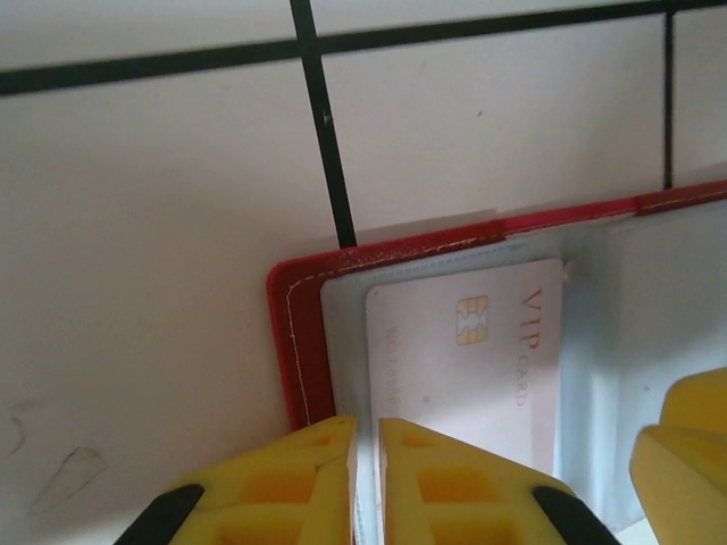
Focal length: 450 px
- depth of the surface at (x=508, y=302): 10.8 cm.
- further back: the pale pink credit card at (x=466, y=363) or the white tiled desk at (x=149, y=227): The pale pink credit card.
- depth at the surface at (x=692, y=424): 10.2 cm.
